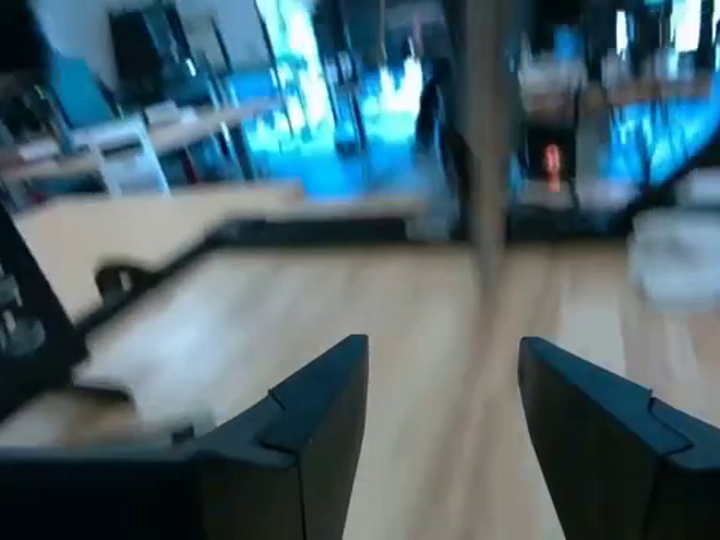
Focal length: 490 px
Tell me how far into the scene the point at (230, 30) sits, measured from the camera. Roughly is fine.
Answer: ~373 cm
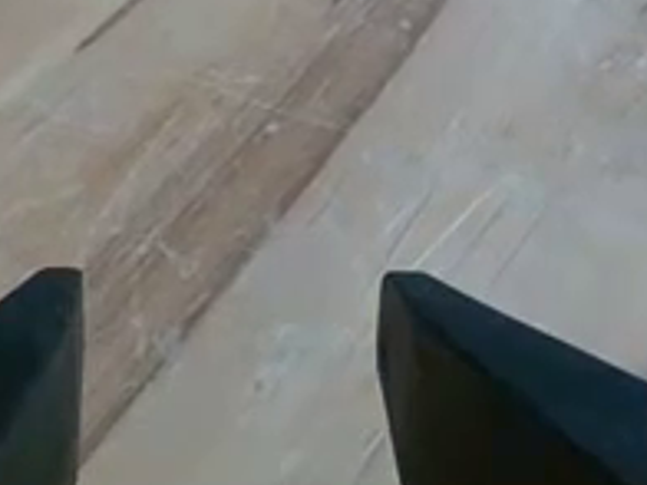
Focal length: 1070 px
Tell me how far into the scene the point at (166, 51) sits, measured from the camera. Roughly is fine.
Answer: ~22 cm
